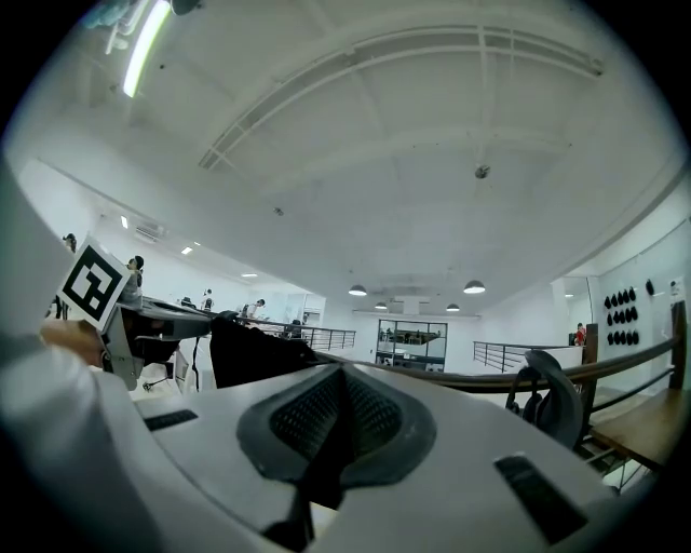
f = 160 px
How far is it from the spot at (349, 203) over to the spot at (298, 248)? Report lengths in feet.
around 5.4 ft

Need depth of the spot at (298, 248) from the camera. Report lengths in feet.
around 12.4 ft

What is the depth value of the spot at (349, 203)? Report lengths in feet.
around 9.4 ft

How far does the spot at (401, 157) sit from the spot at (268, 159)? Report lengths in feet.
around 6.6 ft

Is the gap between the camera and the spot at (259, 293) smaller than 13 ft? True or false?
false

